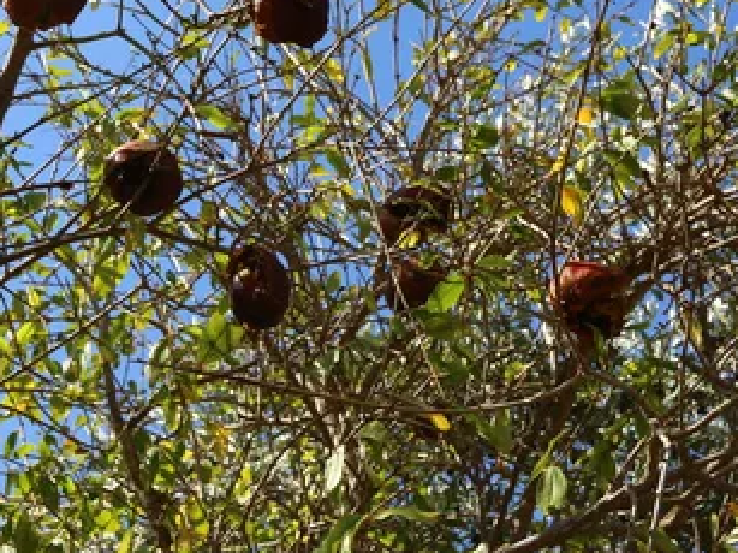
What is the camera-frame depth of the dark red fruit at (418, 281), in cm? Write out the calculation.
Edge pixels: (385, 282), (442, 282)
Real size parallel to the image plane ≈ 11.1 cm
Size in pixels = 442 - 385 = 57 px
Focal length ≈ 1410 px
Distance = focal length × real size / size in pixels = 1410 × 11.1 / 57 = 274.6 cm
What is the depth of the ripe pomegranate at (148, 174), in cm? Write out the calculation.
Edge pixels: (102, 179), (183, 179)
Real size parallel to the image plane ≈ 13.7 cm
Size in pixels = 183 - 102 = 81 px
Distance = focal length × real size / size in pixels = 1410 × 13.7 / 81 = 238.5 cm
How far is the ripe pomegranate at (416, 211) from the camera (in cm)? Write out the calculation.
Edge pixels: (377, 215), (453, 215)
Real size parallel to the image plane ≈ 15.4 cm
Size in pixels = 453 - 377 = 76 px
Distance = focal length × real size / size in pixels = 1410 × 15.4 / 76 = 285.7 cm
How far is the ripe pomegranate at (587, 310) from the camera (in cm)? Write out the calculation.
Edge pixels: (584, 260), (584, 350)
Real size parallel to the image plane ≈ 16.1 cm
Size in pixels = 350 - 260 = 90 px
Distance = focal length × real size / size in pixels = 1410 × 16.1 / 90 = 252.2 cm
